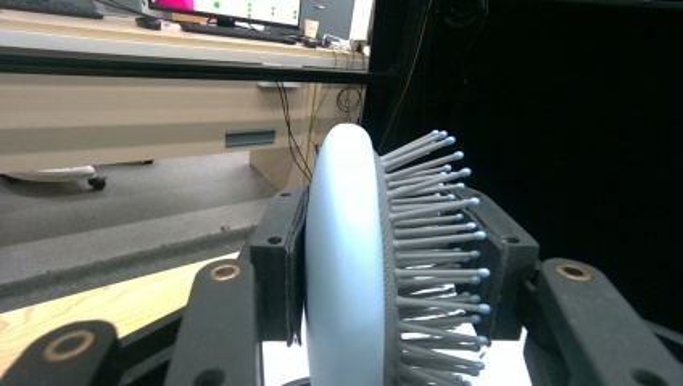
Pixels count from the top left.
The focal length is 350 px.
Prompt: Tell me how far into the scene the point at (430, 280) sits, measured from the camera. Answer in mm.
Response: 82 millimeters

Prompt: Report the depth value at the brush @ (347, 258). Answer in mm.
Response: 73 millimeters

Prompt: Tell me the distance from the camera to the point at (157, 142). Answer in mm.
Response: 1220 millimeters

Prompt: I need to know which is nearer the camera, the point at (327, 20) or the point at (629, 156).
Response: The point at (629, 156)

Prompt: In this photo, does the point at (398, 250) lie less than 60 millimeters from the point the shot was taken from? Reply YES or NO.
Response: NO

